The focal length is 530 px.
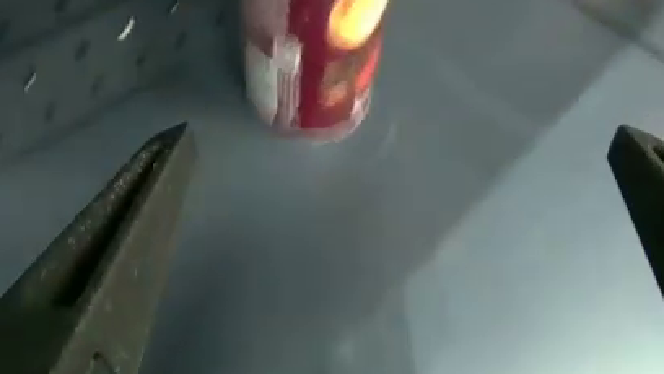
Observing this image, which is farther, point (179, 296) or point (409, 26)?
point (409, 26)

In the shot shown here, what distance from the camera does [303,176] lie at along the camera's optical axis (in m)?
0.252

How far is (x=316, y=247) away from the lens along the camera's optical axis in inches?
9.22

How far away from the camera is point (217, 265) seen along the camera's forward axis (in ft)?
0.740

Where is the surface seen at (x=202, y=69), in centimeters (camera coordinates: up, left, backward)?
(6.2, 6.8, -28.3)

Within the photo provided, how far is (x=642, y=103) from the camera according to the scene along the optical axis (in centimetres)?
30.2

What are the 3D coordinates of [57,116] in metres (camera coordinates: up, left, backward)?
(0.033, 0.125, -0.249)

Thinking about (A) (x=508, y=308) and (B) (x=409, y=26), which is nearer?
(A) (x=508, y=308)

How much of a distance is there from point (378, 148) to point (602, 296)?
126 millimetres

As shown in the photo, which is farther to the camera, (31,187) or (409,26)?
(409,26)

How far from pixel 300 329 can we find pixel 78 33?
0.517 feet

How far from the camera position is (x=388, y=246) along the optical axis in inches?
9.37

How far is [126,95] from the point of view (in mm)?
269

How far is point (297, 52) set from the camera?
0.719 feet

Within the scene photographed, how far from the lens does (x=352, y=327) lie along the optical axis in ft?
0.717

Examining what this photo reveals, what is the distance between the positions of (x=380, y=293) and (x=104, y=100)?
0.161 m

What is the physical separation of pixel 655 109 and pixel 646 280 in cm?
11.4

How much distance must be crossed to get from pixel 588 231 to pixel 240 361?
0.173 m

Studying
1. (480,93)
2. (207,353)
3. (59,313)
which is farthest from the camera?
(480,93)

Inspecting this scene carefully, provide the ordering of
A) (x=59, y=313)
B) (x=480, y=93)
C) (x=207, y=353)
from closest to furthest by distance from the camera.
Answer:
1. (x=59, y=313)
2. (x=207, y=353)
3. (x=480, y=93)

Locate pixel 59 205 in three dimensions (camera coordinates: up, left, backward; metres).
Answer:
(-0.008, 0.116, -0.234)

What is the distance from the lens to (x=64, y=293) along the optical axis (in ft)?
0.279
